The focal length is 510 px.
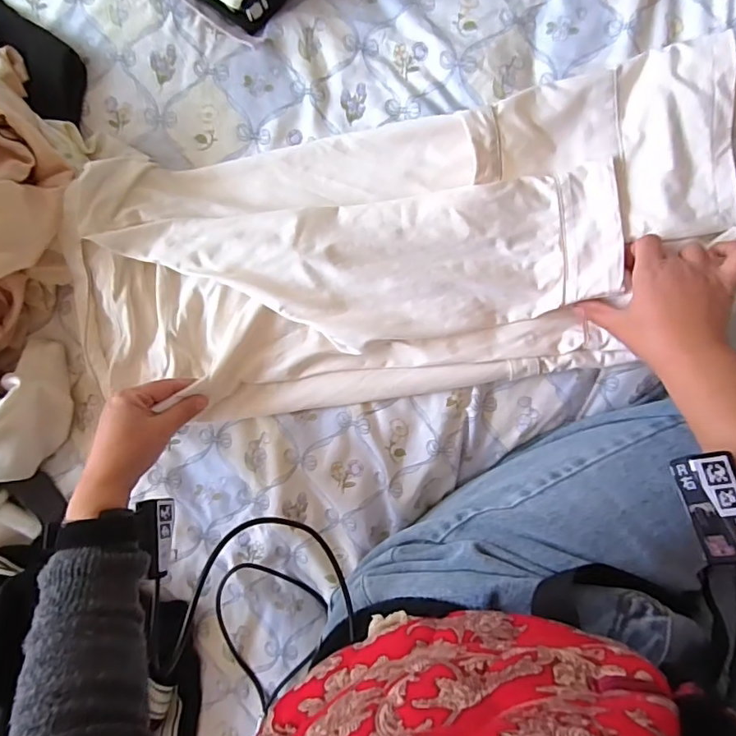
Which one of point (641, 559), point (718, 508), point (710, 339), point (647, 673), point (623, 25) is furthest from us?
point (623, 25)

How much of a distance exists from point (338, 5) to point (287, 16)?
54mm

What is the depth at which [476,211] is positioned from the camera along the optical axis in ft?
1.61

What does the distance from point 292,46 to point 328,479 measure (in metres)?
0.45

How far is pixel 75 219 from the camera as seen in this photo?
0.48 metres

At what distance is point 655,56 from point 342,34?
292 millimetres

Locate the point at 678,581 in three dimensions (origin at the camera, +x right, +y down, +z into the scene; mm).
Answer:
(285, 198, 469)

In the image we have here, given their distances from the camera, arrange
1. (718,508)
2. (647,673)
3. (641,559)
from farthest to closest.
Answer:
(641,559)
(718,508)
(647,673)

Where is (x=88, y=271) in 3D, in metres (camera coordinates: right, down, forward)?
(-0.282, -0.097, 0.506)

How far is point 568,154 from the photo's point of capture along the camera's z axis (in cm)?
49.2

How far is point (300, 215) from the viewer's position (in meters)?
0.50

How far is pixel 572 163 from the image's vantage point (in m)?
0.49

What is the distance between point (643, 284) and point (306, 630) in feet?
1.55

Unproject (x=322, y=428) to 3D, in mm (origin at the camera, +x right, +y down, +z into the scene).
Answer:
(-48, 63, 527)

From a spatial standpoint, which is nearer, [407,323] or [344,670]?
[344,670]

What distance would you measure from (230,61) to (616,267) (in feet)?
1.42

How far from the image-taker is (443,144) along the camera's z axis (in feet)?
1.65

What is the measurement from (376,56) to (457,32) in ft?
0.27

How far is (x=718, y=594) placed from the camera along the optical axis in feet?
1.60

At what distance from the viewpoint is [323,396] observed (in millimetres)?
519

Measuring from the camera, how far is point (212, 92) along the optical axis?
523 millimetres

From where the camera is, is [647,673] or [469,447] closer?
[647,673]

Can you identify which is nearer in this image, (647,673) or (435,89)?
(647,673)
